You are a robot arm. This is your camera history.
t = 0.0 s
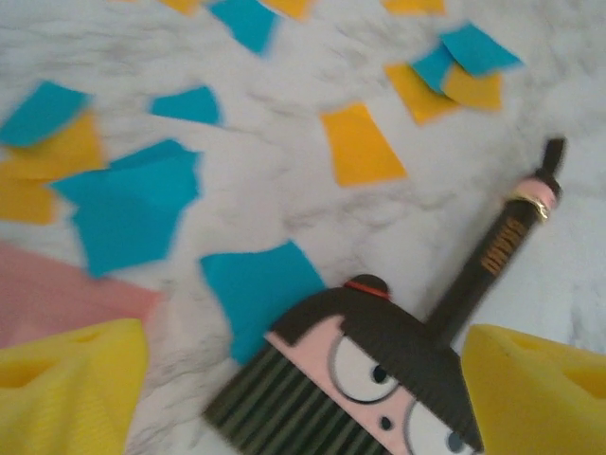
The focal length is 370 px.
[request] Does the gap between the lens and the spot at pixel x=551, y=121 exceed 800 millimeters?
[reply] no
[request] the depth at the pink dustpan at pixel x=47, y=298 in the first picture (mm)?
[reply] 207
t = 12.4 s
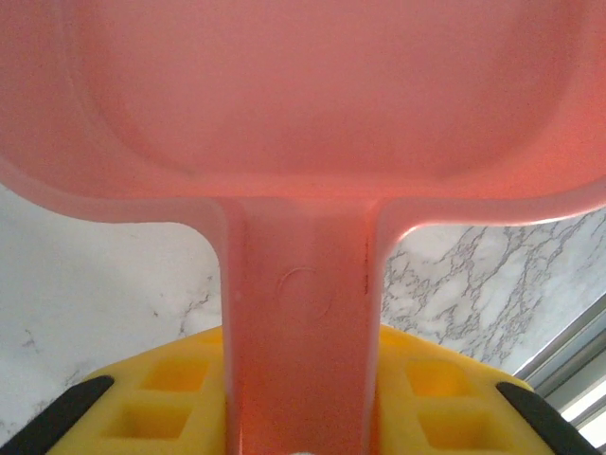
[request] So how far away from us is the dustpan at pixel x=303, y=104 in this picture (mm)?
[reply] 105
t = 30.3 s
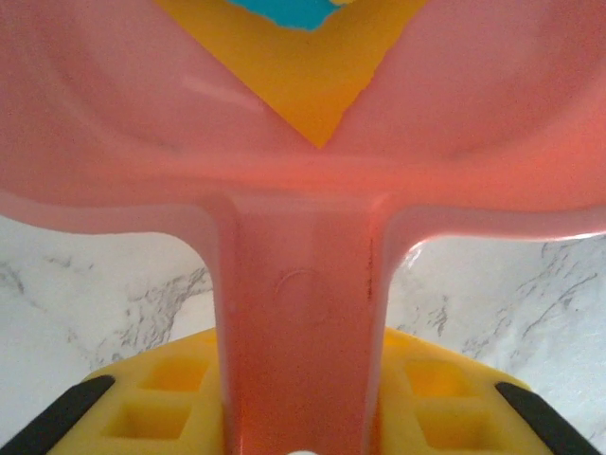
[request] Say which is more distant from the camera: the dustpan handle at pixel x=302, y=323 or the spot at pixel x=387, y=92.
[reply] spot at pixel x=387, y=92
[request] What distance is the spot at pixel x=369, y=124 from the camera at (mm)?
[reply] 85
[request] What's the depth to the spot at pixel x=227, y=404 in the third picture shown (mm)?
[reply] 62
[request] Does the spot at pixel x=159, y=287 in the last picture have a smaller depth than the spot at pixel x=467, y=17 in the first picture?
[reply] yes
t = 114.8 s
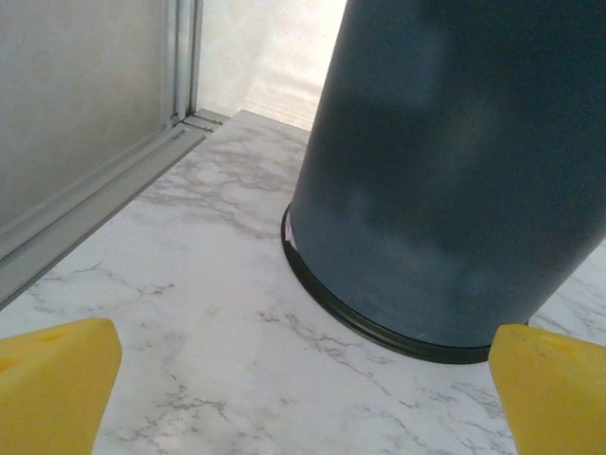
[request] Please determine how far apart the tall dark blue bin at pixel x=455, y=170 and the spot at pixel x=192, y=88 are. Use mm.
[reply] 439
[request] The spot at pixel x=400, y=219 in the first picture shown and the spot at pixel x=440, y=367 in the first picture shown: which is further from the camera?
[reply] spot at pixel x=400, y=219 in the first picture shown
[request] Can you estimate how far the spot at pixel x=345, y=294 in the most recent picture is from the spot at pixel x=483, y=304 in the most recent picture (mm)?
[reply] 89
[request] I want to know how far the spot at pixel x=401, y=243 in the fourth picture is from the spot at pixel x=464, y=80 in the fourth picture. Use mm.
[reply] 94
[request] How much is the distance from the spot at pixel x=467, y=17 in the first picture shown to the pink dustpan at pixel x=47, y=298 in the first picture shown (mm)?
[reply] 394
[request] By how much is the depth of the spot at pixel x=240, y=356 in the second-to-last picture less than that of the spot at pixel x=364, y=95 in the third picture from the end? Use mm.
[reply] 40
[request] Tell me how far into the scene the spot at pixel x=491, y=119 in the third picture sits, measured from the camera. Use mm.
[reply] 82
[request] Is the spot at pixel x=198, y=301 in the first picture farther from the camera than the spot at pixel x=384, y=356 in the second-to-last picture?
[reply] yes
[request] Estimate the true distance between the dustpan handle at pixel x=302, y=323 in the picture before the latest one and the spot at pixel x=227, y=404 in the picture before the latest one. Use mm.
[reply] 18
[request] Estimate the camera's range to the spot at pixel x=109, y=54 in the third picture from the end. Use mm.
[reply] 102
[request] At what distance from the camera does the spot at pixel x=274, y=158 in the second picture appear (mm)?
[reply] 107
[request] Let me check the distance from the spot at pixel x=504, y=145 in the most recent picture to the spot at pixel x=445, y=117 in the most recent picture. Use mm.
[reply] 29
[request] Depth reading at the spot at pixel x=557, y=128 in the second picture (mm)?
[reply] 97
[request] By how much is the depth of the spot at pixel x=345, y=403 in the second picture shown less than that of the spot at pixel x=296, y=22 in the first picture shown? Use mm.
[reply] 237
